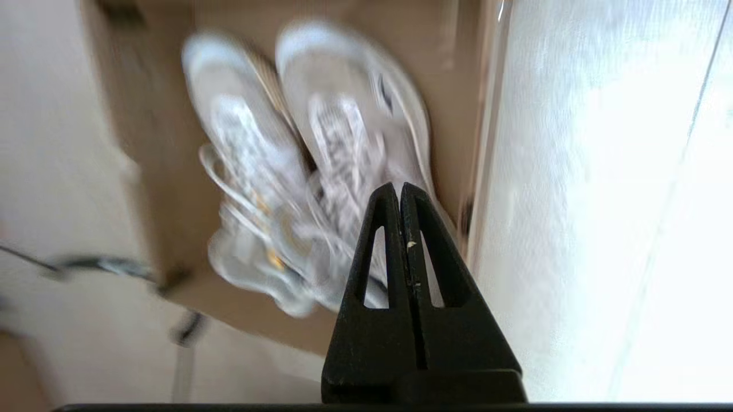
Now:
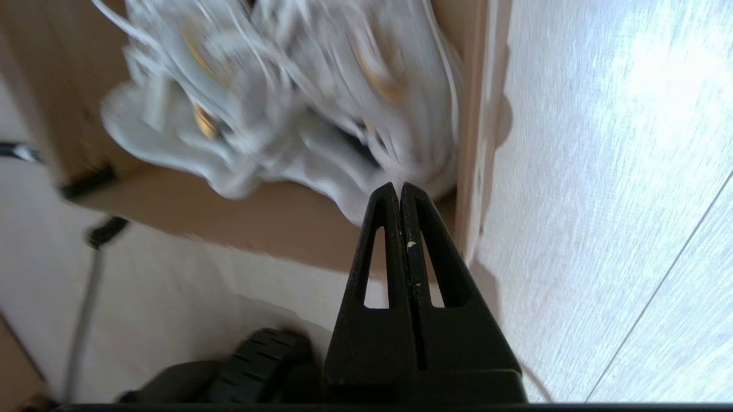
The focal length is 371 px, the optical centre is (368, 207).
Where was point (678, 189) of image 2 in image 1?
[623, 281]
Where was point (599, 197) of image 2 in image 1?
[569, 288]
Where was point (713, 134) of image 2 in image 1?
[635, 243]
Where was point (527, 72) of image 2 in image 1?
[502, 205]
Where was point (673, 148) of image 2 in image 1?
[612, 253]
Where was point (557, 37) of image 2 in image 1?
[518, 183]
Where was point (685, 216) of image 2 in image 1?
[633, 300]
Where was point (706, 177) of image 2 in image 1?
[639, 271]
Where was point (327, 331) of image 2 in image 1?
hidden
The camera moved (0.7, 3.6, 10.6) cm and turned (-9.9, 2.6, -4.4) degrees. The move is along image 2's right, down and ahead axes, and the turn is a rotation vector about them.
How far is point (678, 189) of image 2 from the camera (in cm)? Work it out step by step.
Match in image 1: (623, 281)
Lens distortion: small
Corrected for the turn = (623, 281) rotated by (9.9, -2.6, 4.4) degrees = (590, 232)
Parallax in x = 590 - 678 = -88 px
Pixels from centre = 590 - 368 = 222 px
Depth = (focal length × move right - pixels from centre × move ahead) / parallax = (371 × 0.7 - 222 × 10.6) / (-88) = (259.7 - 2353.2) / (-88) = -2093.5 / (-88) = 23.8 cm
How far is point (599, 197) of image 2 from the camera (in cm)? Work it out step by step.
Match in image 1: (569, 288)
Lens distortion: small
Corrected for the turn = (569, 288) rotated by (9.9, -2.6, 4.4) degrees = (539, 235)
Parallax in x = 539 - 599 = -60 px
Pixels from centre = 539 - 368 = 171 px
Depth = (focal length × move right - pixels from centre × move ahead) / parallax = (371 × 0.7 - 171 × 10.6) / (-60) = (259.7 - 1812.6) / (-60) = -1552.9 / (-60) = 25.9 cm
